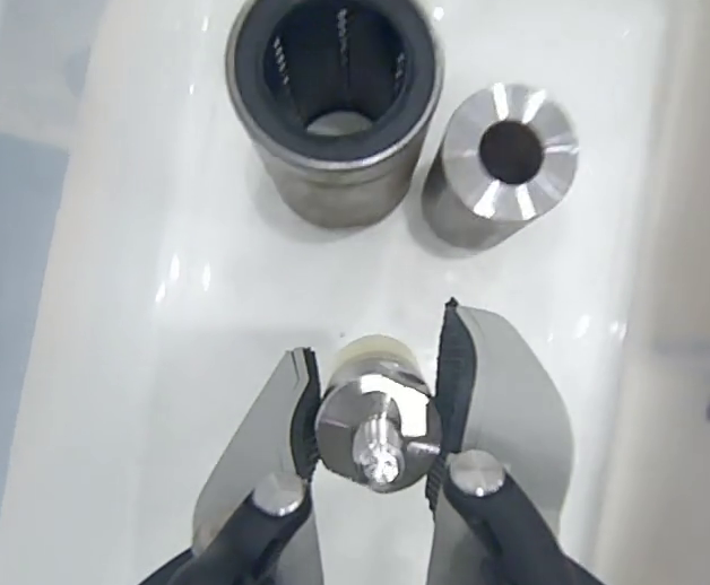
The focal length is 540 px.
Distance of the dark cylindrical bearing at 334,104 relative to the smaller silver bushing at 502,166? Answer in a sentence.
Answer: A string stretched from the smaller silver bushing at 502,166 to the dark cylindrical bearing at 334,104 would measure 7 cm.
Which is closer to the camera if you compare the point at 11,438 and the point at 667,546? Answer in a sentence.
Answer: Between the point at 11,438 and the point at 667,546, the one closer to the camera is the point at 667,546.
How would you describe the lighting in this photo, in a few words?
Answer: Bright, with glossy reflections.
Figure out whether the dark cylindrical bearing at 334,104 or the smaller silver bushing at 502,166 is nearer the camera. Answer in a sentence.
Answer: Out of the smaller silver bushing at 502,166 and the dark cylindrical bearing at 334,104, closest to the camera is the smaller silver bushing.
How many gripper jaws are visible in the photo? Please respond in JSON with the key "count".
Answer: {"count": 2}
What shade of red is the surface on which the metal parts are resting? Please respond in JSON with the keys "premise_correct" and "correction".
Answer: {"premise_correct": false, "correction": "The surface beneath the metal parts is white, not red."}
Has the point at 162,334 got more than 40 cm of space between it and the camera? (yes/no)
Answer: No
